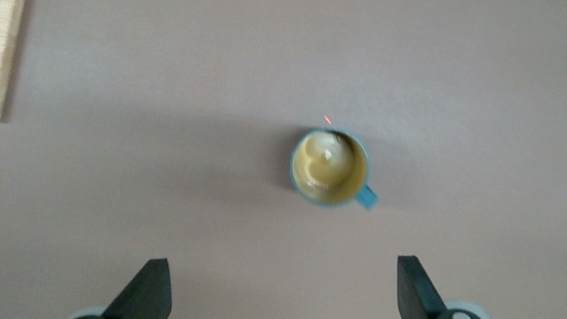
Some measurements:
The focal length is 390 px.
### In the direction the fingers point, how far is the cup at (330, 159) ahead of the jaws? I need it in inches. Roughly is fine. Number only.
13

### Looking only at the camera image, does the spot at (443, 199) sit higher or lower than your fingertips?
higher

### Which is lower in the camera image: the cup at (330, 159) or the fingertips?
the fingertips

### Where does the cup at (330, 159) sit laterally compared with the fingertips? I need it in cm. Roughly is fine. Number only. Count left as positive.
-4

